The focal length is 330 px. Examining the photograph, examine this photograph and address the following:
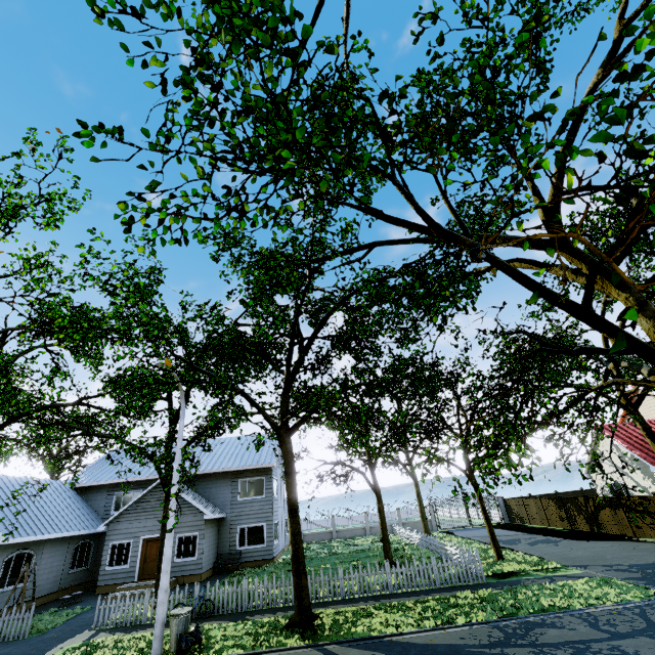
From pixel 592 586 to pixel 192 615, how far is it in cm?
1516

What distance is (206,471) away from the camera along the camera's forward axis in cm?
2414

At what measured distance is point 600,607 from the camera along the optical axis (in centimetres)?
1004

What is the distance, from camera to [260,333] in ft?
17.5

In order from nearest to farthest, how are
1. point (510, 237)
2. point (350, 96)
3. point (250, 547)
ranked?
point (350, 96) → point (510, 237) → point (250, 547)

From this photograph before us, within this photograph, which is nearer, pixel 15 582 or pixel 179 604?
pixel 179 604

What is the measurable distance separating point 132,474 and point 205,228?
2769 centimetres

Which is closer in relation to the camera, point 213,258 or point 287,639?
point 213,258

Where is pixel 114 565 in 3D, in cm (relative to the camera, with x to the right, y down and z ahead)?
(-1275, 1421, 1956)

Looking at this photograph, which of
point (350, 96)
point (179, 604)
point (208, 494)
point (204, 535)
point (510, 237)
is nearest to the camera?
point (350, 96)

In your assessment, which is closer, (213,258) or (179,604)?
(213,258)

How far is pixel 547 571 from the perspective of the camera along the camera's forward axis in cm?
1445

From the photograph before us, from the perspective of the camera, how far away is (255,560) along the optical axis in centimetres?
2212

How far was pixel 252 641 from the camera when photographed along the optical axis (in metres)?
10.4

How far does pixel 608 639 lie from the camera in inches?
319

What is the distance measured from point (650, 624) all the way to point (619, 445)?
19.5m

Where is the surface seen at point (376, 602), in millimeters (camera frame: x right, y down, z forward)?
(1858, 10501, 12516)

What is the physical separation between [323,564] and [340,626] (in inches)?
436

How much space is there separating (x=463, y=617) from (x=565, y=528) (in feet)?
72.0

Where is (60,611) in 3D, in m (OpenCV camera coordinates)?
(-13.05, 13.90, 16.03)

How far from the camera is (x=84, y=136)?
113 inches

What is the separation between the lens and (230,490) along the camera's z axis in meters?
24.1

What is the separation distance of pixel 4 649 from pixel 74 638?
226 centimetres
